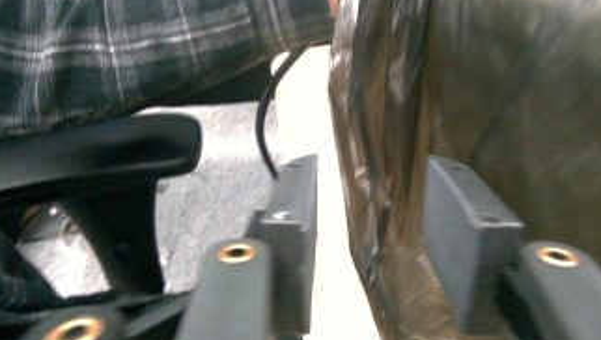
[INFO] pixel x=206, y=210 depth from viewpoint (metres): 1.228
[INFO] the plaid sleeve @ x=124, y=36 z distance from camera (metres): 0.295
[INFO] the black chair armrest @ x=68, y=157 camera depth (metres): 0.378
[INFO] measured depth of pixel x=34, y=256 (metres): 1.190
